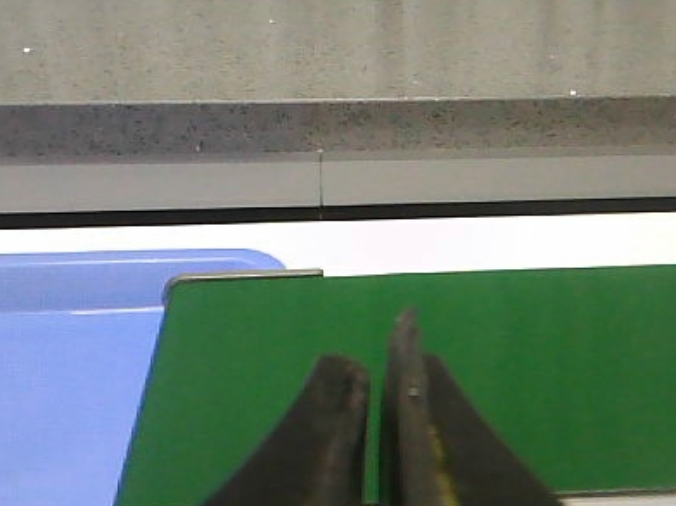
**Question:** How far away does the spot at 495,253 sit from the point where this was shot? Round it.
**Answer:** The camera is 0.58 m from the spot at 495,253.

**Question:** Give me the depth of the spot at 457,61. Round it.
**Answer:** I'd say 0.64 m.

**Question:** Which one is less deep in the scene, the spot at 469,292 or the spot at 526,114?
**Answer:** That's the spot at 469,292.

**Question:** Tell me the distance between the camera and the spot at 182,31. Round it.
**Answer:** I'd estimate 0.70 m.

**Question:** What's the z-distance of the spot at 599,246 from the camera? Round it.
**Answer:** It's about 0.58 m away.

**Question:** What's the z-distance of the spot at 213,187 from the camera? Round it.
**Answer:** Maybe 0.61 m.

